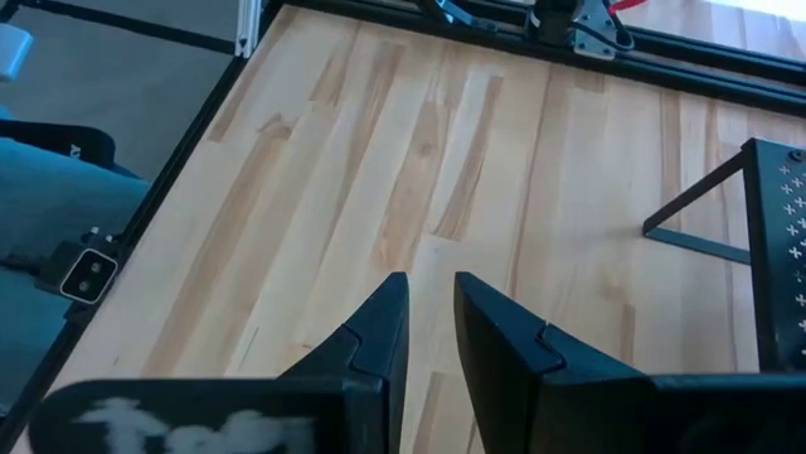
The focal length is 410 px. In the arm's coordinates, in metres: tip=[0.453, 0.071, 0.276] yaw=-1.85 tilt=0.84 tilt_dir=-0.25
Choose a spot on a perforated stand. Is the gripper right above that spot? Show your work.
Perforated stand: pixel (771, 163)
Going straight down, the gripper lands at: (422, 395)
Error right in the picture ~ 0.246 m
Error up in the picture ~ 0.139 m
Picture right, in the arm's axes = (cos(yaw), sin(yaw)) = (cos(-1.85), sin(-1.85)) = (-0.276, -0.961)
Picture up, in the arm's axes = (-sin(yaw), cos(yaw)) = (0.961, -0.276)
Move = error right * picture right + error up * picture up = 0.246 * (-0.276, -0.961) + 0.139 * (0.961, -0.276) = (0.066, -0.275) m
Goal = tip + move = (0.453, 0.071) + (0.066, -0.275) = (0.519, -0.204) m
Distance to move = sqrt(0.066**2 + (-0.275)**2) = 0.283 m
Lined up (within 0.02 m)? 0.283 >= 0.02, so no
